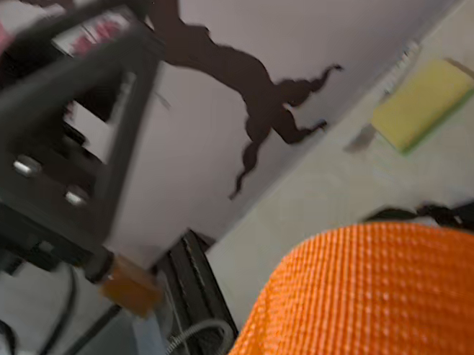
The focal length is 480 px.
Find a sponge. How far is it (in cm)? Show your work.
Location: (441, 85)
Opposite edges: (384, 137), (461, 67)
Span in the image = √((461 − 384)² + (137 − 67)²) = 104 px
Real span ≈ 11.8 cm
Depth = focal length × real span / span in the image = 480 × 11.8 / 104 = 54.5 cm
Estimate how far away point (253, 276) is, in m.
0.59
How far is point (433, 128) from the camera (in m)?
0.56
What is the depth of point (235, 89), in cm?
69.2
